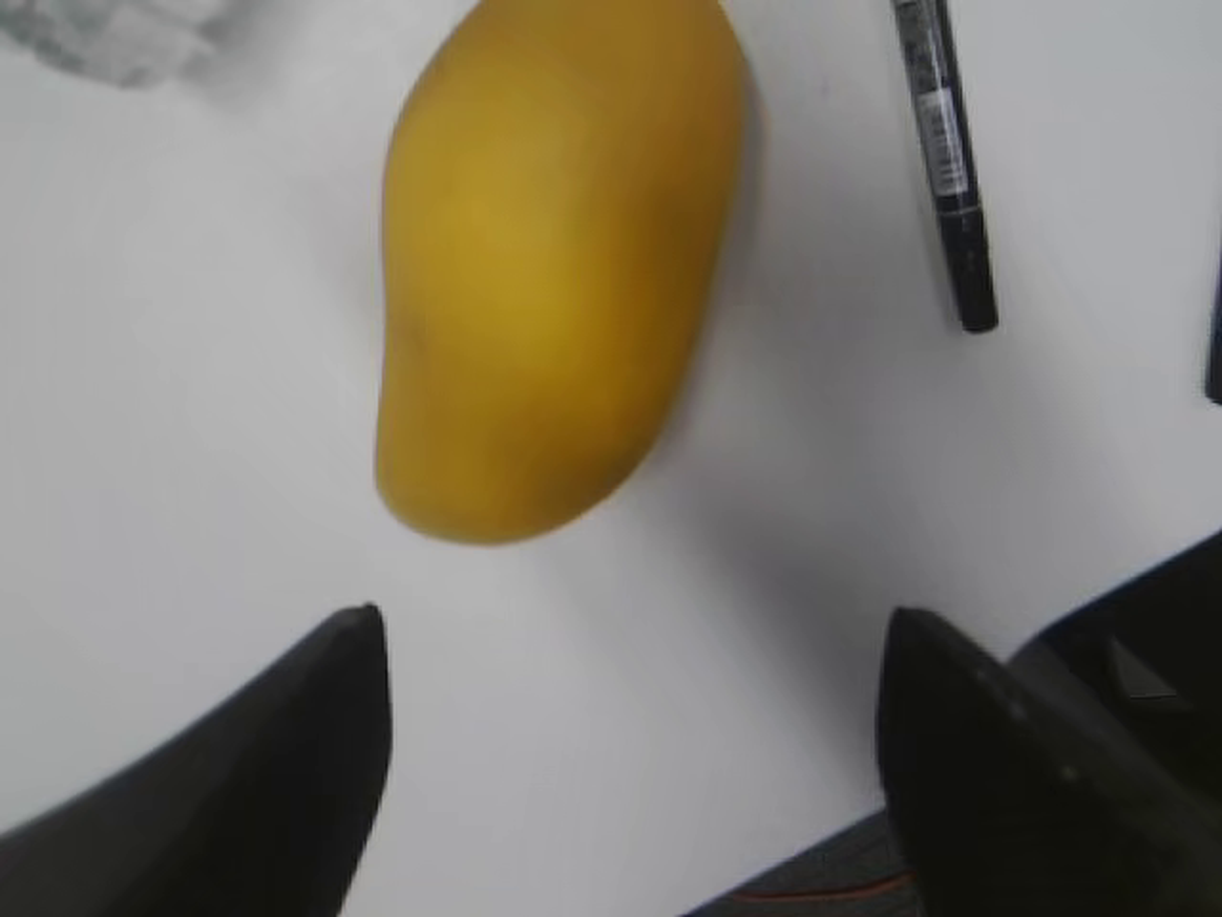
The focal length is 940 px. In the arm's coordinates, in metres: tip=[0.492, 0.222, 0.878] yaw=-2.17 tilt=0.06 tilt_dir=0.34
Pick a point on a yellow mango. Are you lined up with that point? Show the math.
Yellow mango: pixel (562, 167)
Going straight down, the gripper lands at: (648, 427)
Offset right in the image ~ -0.014 m
Offset up in the image ~ 0.063 m
Image right, in the arm's axes = (cos(yaw), sin(yaw)) = (cos(-2.17), sin(-2.17)) = (-0.564, -0.826)
Image up, in the arm's axes = (-sin(yaw), cos(yaw)) = (0.826, -0.564)
Move = offset right * image right + offset up * image up = -0.014 * (-0.564, -0.826) + 0.063 * (0.826, -0.564) = (0.060, -0.024) m
Goal = tip + move = (0.492, 0.222) + (0.060, -0.024) = (0.552, 0.198) m
Distance to move = sqrt(0.060**2 + (-0.024)**2) = 0.065 m
Lined up (within 0.02 m)? 0.065 >= 0.02, so no
